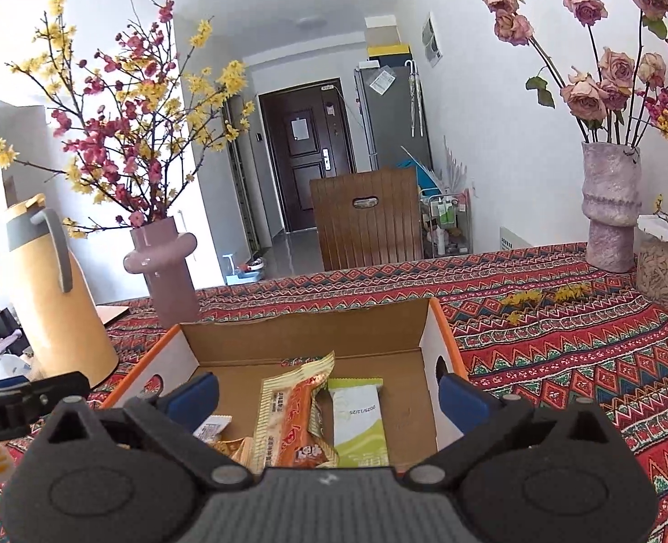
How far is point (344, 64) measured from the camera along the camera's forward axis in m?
3.93

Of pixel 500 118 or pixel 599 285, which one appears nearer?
pixel 599 285

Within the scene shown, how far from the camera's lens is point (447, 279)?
57.7 cm

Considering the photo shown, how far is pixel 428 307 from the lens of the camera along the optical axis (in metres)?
0.36

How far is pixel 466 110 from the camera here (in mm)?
1615

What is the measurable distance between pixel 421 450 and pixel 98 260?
3591 mm

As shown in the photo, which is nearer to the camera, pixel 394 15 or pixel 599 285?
pixel 599 285

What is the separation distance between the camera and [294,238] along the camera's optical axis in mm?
4615

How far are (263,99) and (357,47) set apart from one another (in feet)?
4.96

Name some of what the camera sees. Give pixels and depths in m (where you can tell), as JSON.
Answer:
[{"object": "yellow thermos jug", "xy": [52, 295], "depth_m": 0.359}, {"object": "orange-and-yellow snack packet", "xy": [295, 418], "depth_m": 0.273}, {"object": "small orange packet", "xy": [234, 450]}, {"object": "jar", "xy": [665, 264]}, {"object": "green-and-white packet", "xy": [359, 422], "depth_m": 0.269}, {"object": "white packet", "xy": [211, 429]}]

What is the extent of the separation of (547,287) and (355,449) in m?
0.42

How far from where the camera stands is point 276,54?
3790 mm

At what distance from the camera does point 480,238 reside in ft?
5.93

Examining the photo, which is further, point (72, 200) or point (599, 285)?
point (72, 200)

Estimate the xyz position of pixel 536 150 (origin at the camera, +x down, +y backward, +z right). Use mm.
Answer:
(-436, -972, 702)

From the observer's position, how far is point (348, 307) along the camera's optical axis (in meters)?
0.55

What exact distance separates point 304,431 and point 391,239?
1030 mm

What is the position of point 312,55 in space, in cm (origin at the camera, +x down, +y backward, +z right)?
(-293.2, -388.0, -27.8)
